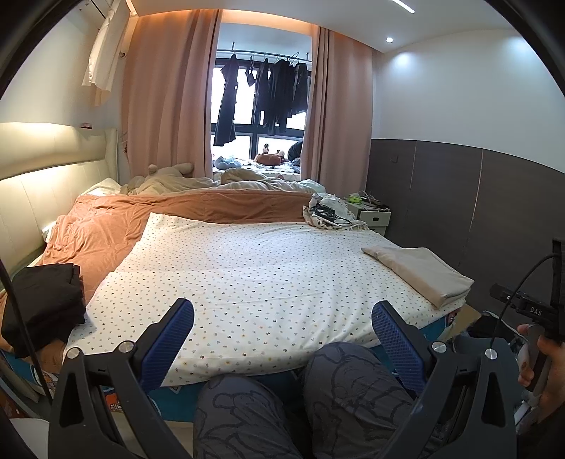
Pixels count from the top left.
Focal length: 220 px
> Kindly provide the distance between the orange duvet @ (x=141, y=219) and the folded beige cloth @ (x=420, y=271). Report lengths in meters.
1.205 metres.
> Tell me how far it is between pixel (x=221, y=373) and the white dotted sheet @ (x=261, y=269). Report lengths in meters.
0.380 metres.
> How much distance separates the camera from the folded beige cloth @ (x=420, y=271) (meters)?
0.608 metres.
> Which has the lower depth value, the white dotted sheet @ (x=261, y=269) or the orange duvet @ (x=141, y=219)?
The white dotted sheet.
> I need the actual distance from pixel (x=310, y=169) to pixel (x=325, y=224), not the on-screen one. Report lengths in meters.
1.010 metres.
